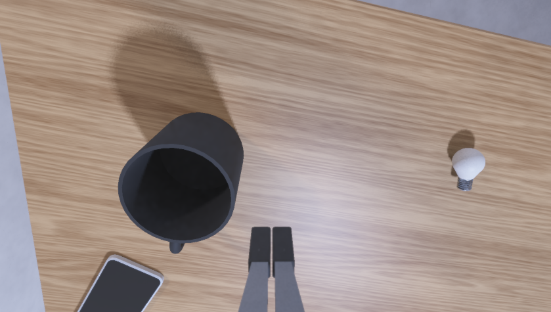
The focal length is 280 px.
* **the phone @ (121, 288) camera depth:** 35.7 centimetres
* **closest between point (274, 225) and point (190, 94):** point (190, 94)
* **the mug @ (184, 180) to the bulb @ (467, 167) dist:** 28.9 centimetres
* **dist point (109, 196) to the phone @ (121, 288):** 12.8 centimetres
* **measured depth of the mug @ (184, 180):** 30.4 centimetres
